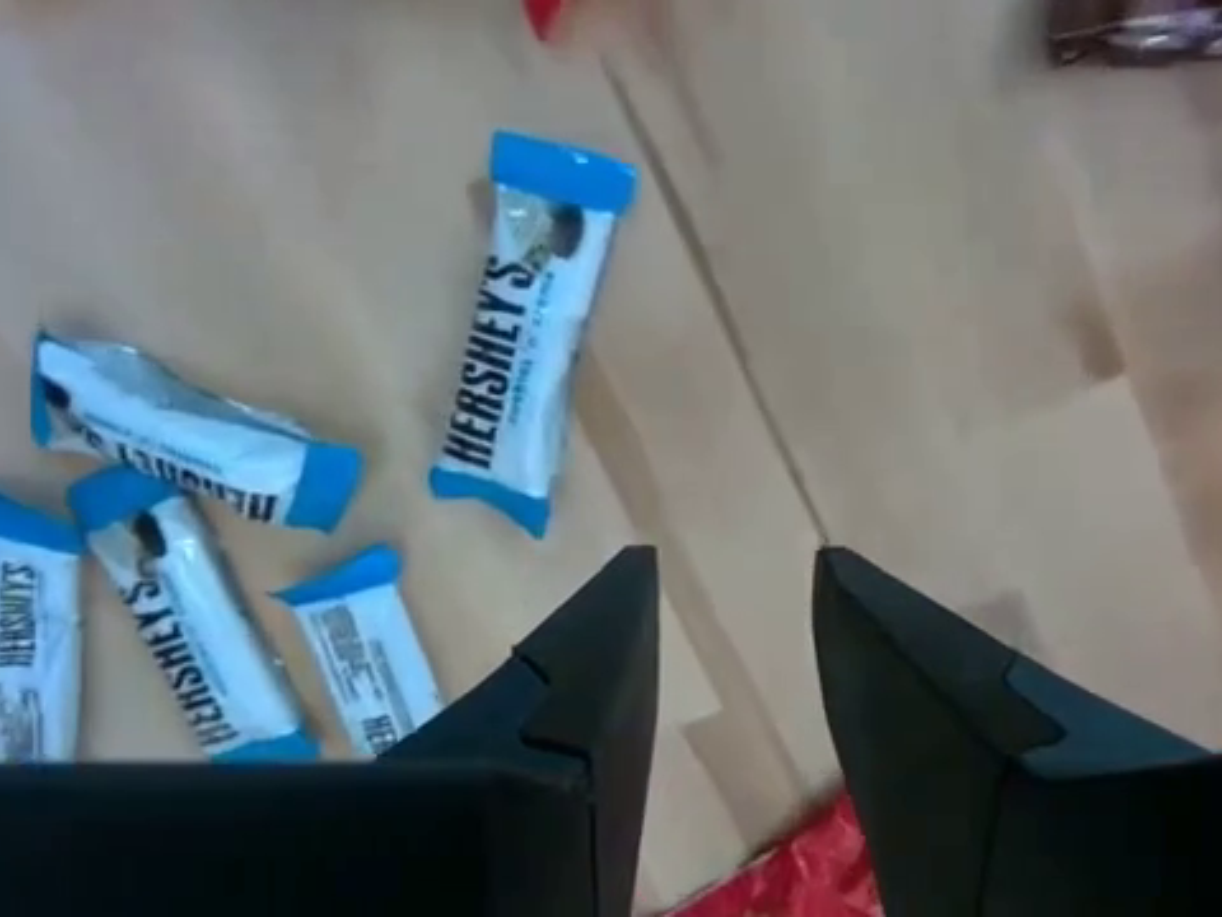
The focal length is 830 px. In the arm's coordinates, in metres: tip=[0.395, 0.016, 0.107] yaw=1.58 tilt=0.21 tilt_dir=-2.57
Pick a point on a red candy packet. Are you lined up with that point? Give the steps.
Red candy packet: at (810, 880)
Going straight down, the gripper lands at: (768, 450)
Offset right in the picture ≈ 0.015 m
Offset up in the picture ≈ -0.121 m
Picture right, in the arm's axes = (cos(yaw), sin(yaw)) = (cos(1.58), sin(1.58)) = (-0.009, 1.000)
Picture up, in the arm's axes = (-sin(yaw), cos(yaw)) = (-1.000, -0.009)
Move = offset right * picture right + offset up * picture up = 0.015 * (-0.009, 1.000) + (-0.121) * (-1.000, -0.009) = (0.121, 0.016) m
New position = tip + move = (0.395, 0.016) + (0.121, 0.016) = (0.516, 0.032) m
Length of the move = sqrt(0.121^2 + 0.016^2) = 0.122 m
Lined up (within 0.02 m)? 0.122 >= 0.02, so no
